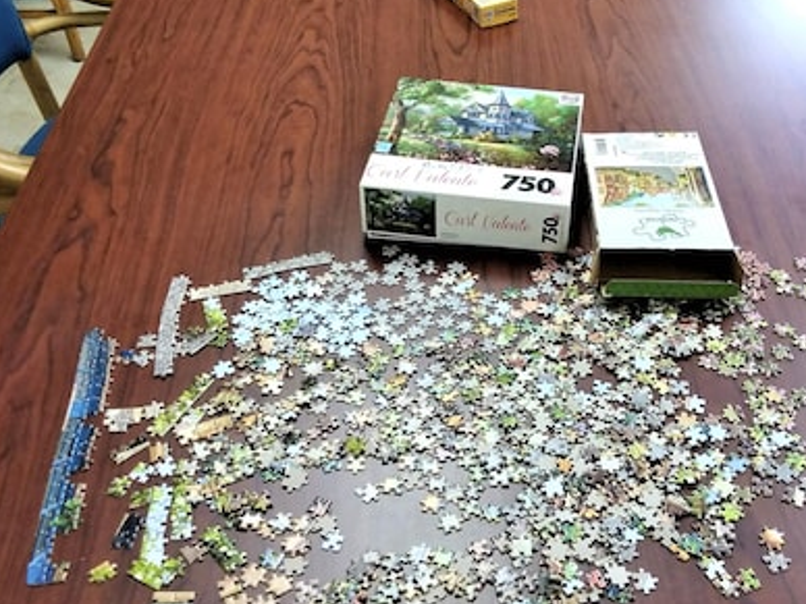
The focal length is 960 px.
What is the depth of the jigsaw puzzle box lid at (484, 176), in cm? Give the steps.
Opposite edges: (364, 165), (579, 165)
Physical size ≈ 26.7 cm
Apparent size = 579 − 364 = 215 px
Depth = focal length × physical size ÷ apparent size = 960 × 26.7 ÷ 215 = 119.2 cm
